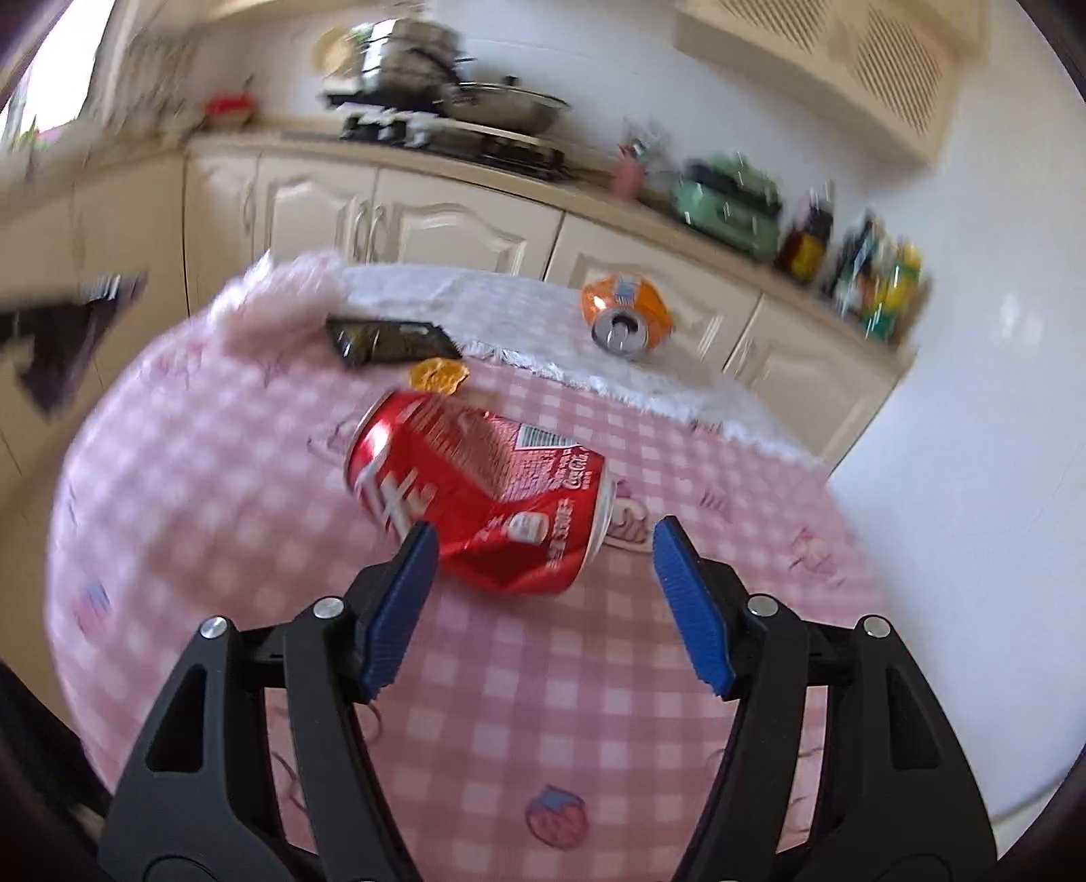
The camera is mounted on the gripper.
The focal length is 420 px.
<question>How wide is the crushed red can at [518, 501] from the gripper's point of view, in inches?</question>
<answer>Approx. 2.6 in</answer>
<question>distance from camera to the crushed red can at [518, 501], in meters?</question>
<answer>Approx. 0.149 m</answer>
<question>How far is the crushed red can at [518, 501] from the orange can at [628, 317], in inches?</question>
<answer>Approx. 9.8 in</answer>
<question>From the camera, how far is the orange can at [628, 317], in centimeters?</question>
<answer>Approx. 35.4 cm</answer>
